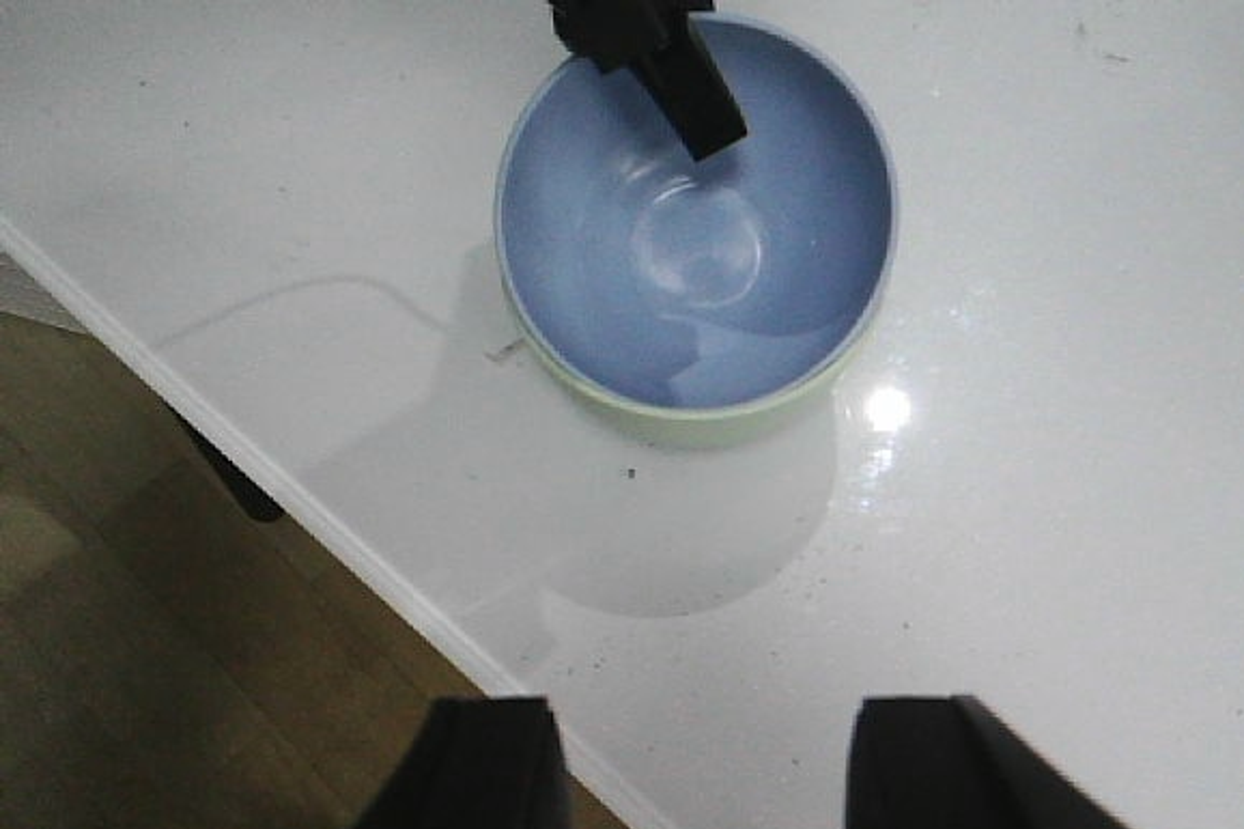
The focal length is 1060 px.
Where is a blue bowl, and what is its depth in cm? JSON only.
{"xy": [685, 289], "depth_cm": 40.5}
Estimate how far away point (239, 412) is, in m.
0.408
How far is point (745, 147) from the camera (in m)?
0.394
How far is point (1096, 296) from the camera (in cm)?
42.6
